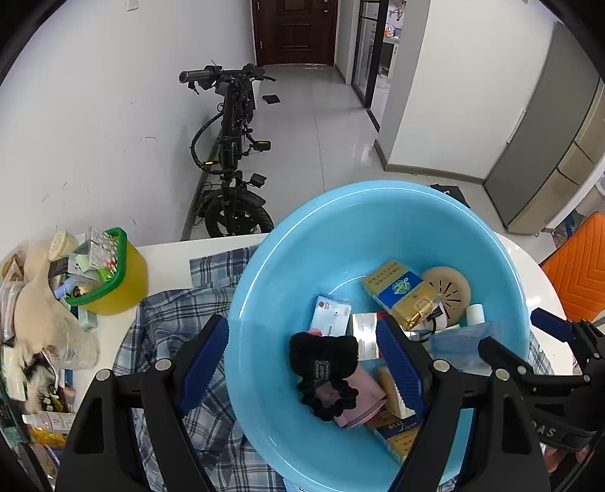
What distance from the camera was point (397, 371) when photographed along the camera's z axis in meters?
0.083

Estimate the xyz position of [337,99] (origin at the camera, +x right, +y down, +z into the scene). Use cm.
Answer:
(37.0, -165.6, 205.1)

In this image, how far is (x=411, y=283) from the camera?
0.788 feet

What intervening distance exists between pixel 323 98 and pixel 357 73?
61.5 cm

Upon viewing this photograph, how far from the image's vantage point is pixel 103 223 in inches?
21.48

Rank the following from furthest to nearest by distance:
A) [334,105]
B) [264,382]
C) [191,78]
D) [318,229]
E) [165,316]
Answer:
[334,105] > [191,78] > [165,316] > [318,229] > [264,382]

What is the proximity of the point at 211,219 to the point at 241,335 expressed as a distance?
0.958 m

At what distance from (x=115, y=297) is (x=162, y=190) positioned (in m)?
0.876

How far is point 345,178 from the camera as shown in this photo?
1.441 m

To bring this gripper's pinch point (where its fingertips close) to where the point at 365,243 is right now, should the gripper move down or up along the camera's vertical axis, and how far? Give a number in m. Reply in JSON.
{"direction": "up", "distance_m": 0.048}

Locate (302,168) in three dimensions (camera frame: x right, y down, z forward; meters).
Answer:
(0.003, -0.582, 1.482)

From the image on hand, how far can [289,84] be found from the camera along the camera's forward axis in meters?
2.265

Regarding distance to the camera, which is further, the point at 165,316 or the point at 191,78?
the point at 191,78

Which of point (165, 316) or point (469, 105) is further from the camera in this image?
point (469, 105)

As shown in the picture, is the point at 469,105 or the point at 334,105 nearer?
the point at 469,105

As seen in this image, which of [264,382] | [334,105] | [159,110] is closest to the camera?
[264,382]

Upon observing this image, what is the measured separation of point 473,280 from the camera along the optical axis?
0.221 m

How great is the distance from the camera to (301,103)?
1.974m

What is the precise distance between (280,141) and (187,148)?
0.755 metres

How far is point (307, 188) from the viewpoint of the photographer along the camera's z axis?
54.93 inches

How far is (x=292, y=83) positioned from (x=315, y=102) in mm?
675

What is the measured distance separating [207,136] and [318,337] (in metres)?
1.643

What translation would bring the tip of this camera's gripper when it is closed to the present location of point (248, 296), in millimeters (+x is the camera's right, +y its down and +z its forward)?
(-39, -5, 36)

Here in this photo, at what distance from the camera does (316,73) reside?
2508mm

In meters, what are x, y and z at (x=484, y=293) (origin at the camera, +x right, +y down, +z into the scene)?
(0.216, 0.045, 0.210)

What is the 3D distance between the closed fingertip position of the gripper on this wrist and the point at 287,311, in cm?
8.5

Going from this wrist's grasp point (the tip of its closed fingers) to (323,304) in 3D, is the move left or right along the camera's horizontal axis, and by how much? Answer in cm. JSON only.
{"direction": "right", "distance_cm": 2.4}
